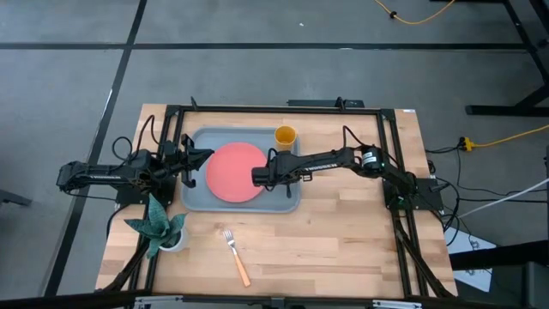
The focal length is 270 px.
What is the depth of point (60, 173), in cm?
87.2
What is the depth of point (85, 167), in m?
0.842
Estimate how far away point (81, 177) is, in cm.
83.6
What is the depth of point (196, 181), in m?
0.835
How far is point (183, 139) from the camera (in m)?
0.868
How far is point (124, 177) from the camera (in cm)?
84.8
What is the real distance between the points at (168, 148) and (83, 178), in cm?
30.3
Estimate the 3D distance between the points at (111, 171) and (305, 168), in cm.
60.2
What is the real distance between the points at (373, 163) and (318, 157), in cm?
14.8
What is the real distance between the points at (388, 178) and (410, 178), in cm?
13.9
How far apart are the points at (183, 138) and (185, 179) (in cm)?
15.8
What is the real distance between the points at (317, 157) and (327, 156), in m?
0.027
